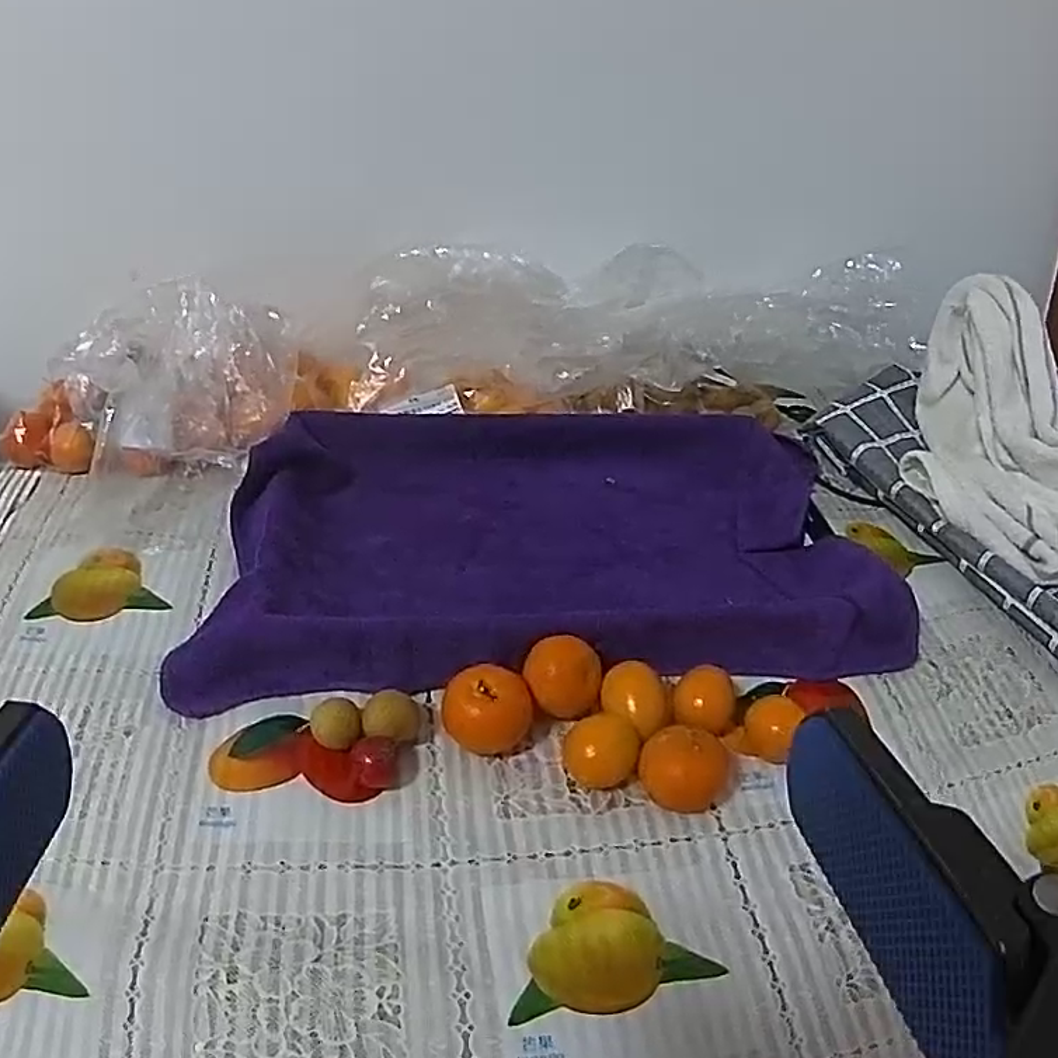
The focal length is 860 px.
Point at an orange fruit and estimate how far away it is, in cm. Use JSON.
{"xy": [487, 703], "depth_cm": 37.2}
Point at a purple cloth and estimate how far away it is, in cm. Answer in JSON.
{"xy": [402, 552], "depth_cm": 51.0}
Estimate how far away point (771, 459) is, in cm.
55.4
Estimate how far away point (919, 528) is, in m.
0.52
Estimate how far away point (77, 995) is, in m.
0.27
